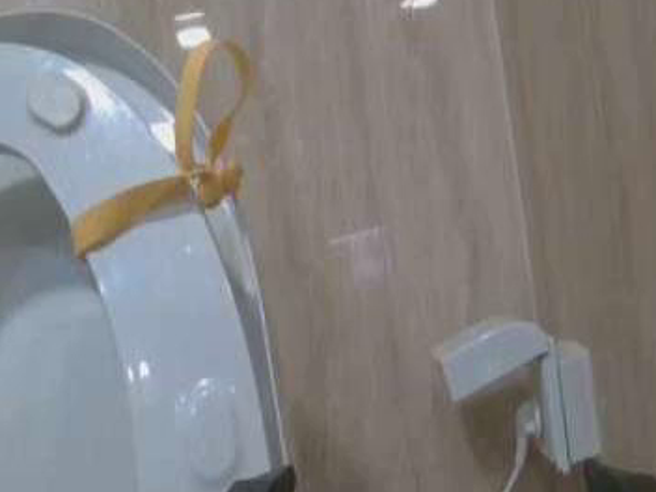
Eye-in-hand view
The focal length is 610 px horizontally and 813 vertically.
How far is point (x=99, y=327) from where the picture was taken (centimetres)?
47.8 centimetres
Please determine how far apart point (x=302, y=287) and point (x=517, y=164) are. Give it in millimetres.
275 millimetres
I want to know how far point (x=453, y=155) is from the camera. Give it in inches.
27.7 inches
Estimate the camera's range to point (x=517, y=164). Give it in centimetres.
69.8 centimetres
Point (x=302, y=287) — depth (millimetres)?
693 millimetres
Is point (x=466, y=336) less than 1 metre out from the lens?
Yep
